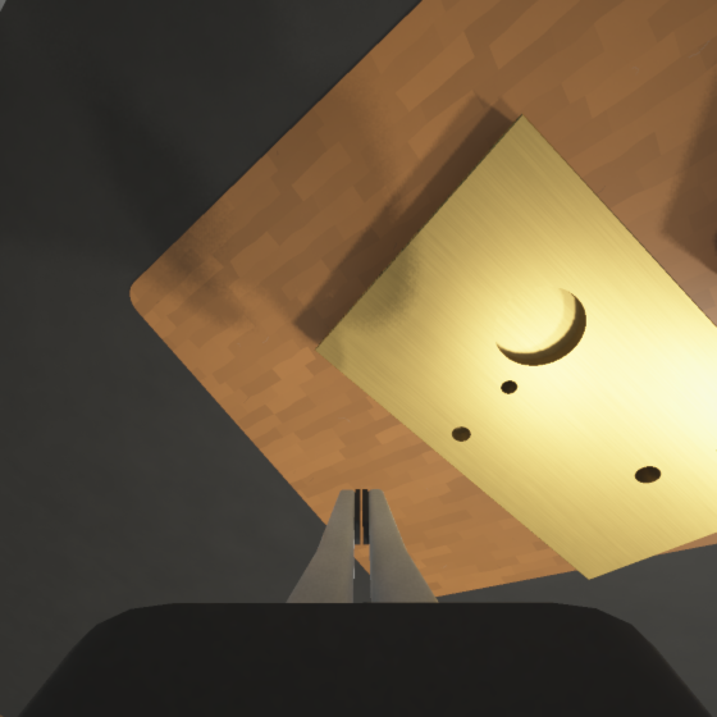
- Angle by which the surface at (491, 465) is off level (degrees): 0
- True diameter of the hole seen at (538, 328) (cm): 3.7
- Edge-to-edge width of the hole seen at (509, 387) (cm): 0.8
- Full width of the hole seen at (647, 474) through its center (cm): 1.1
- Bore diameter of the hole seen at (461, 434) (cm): 1.0
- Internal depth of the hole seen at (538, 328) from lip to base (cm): 0.7
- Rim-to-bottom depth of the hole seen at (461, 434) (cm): 0.7
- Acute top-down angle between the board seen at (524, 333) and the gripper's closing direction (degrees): 40
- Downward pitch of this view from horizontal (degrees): 62
